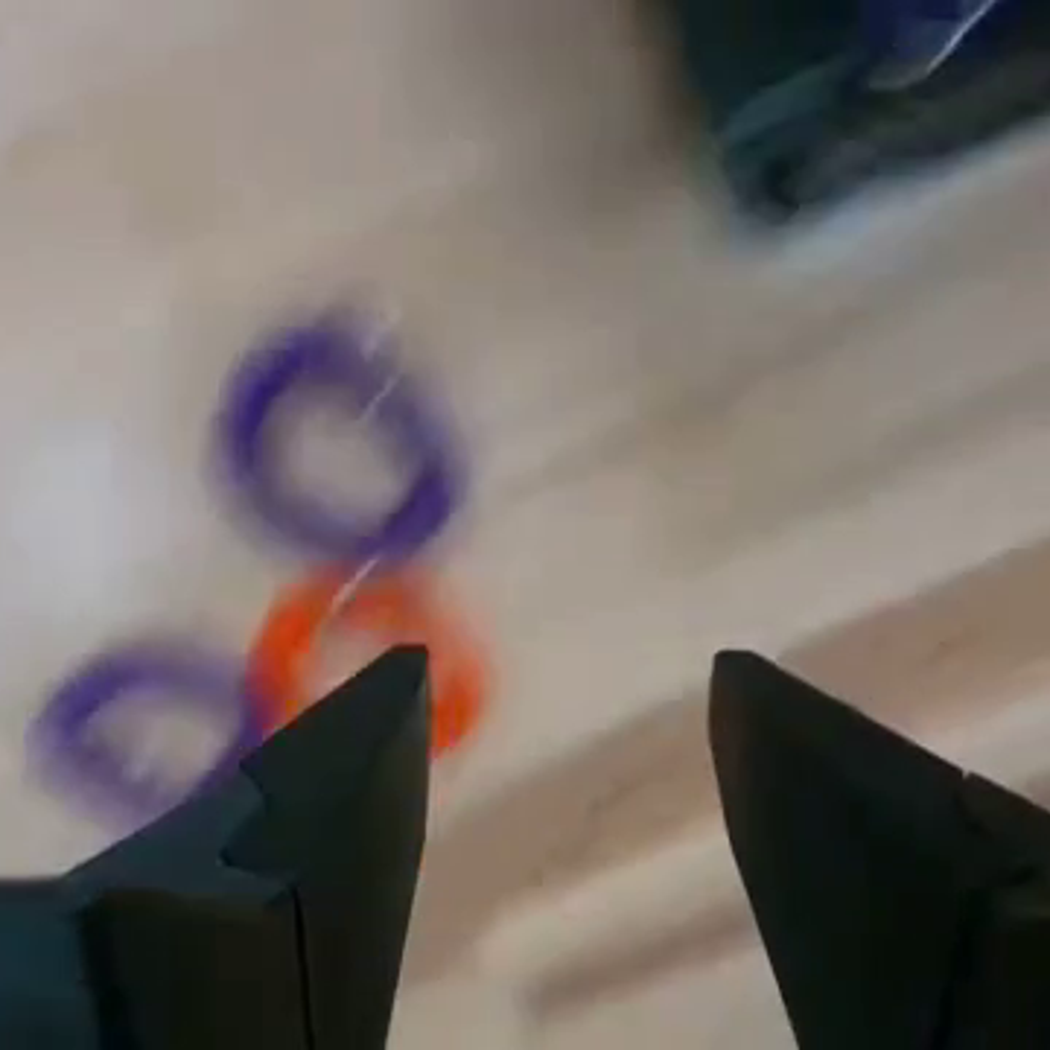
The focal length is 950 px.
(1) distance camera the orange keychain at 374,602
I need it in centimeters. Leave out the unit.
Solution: 22.7
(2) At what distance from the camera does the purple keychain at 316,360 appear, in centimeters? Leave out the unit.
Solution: 20.6
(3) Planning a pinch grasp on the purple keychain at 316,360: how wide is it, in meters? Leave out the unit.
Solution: 0.057
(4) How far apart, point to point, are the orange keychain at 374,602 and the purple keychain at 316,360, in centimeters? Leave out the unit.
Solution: 5.9
